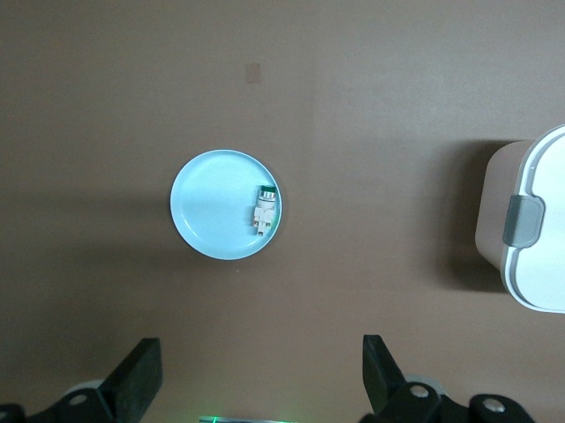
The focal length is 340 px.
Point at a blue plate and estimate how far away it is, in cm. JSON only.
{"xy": [214, 191], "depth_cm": 57.6}
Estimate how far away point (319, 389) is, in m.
0.647
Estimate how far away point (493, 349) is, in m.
0.615
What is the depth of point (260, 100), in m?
0.544
